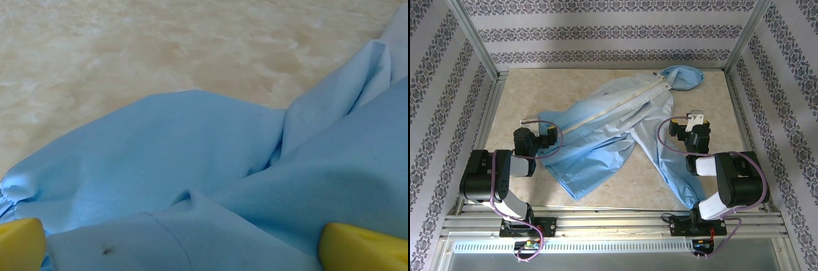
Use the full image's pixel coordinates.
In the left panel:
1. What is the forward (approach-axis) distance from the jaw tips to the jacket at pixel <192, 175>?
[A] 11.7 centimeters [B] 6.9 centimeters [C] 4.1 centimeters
B
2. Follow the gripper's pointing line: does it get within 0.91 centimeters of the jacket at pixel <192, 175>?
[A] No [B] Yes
A
